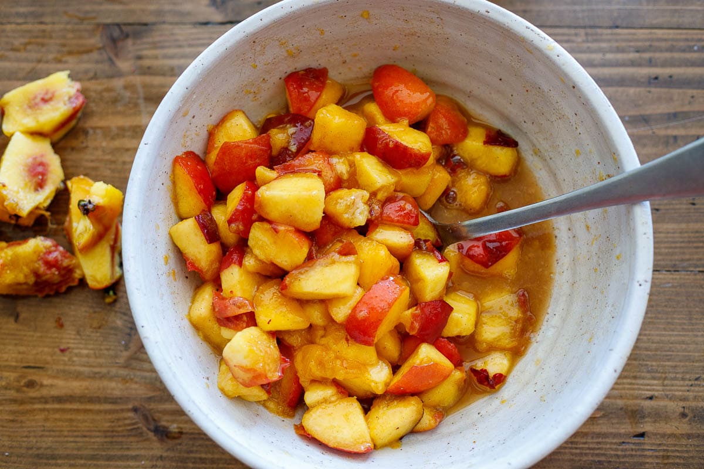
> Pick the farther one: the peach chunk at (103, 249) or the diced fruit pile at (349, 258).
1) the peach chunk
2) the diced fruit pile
1)
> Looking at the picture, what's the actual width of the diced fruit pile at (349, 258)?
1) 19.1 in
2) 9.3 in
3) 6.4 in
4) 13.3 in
3)
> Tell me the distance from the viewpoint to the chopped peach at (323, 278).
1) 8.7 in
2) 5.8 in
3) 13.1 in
3)
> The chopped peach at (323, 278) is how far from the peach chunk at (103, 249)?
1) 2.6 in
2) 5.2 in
2)
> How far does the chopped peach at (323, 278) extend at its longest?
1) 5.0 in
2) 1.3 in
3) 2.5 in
2)
